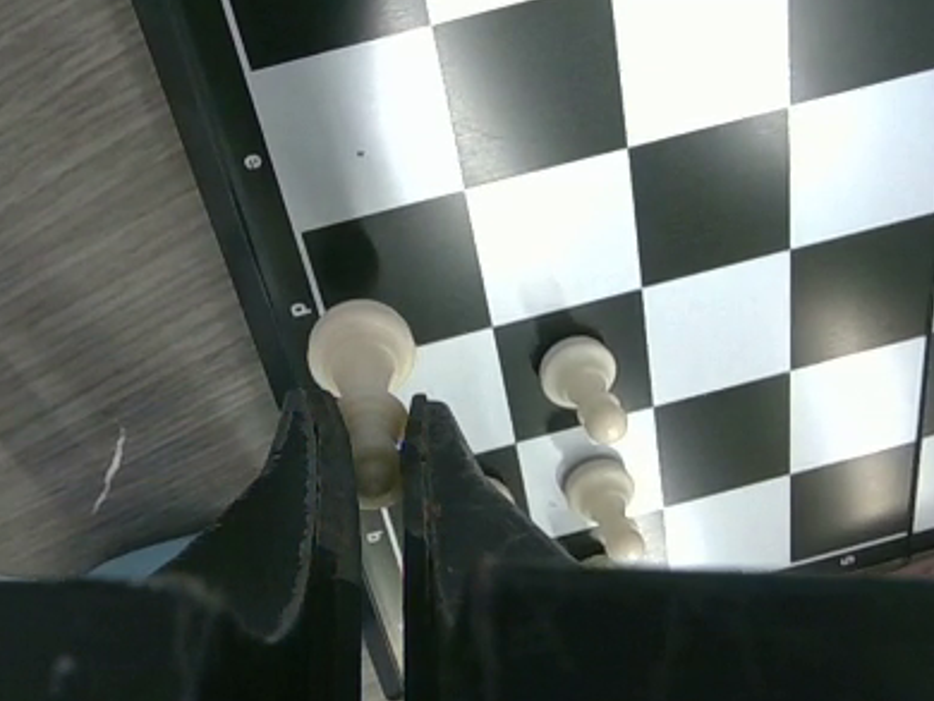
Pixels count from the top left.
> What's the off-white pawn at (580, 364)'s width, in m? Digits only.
0.013
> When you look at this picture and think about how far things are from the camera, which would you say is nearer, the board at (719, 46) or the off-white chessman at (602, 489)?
board
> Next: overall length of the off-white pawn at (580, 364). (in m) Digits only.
0.021
